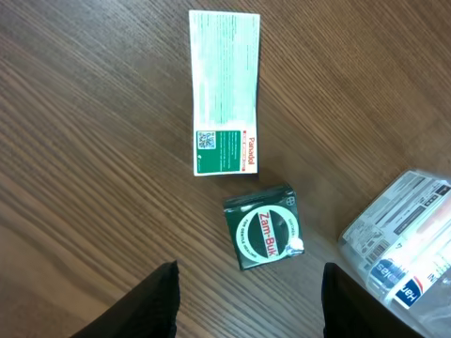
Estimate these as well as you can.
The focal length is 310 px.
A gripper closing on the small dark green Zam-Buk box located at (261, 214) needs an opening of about 2 in.
